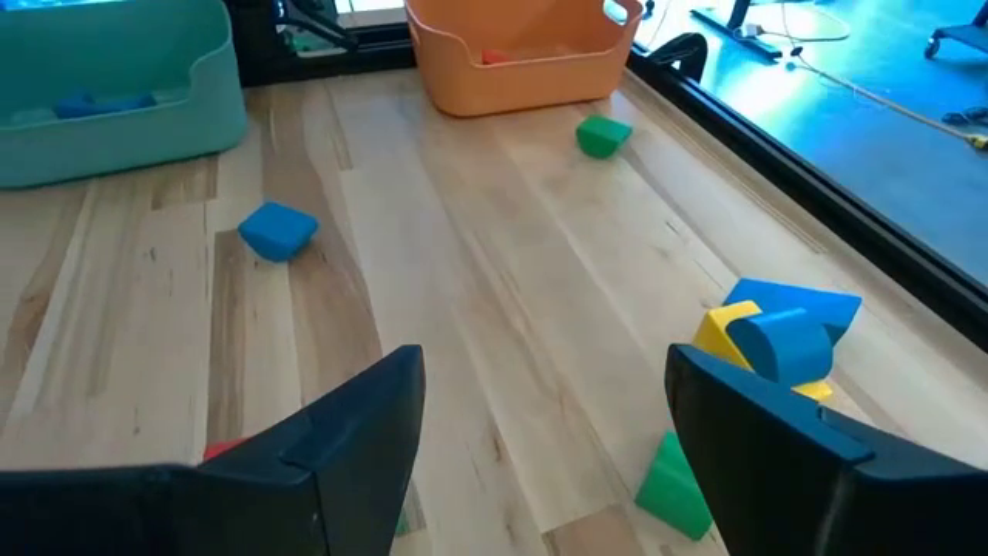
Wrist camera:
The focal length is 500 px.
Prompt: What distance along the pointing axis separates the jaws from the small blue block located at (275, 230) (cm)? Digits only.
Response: 20.1

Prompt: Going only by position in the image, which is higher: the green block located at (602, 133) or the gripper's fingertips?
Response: the green block located at (602, 133)

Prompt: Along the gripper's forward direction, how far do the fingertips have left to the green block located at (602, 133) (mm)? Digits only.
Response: 317

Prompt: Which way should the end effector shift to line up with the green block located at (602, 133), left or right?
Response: right

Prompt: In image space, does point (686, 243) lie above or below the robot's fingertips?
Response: above

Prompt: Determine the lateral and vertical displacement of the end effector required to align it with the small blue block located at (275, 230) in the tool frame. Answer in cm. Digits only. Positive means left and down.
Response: (+15.1, +2.4)

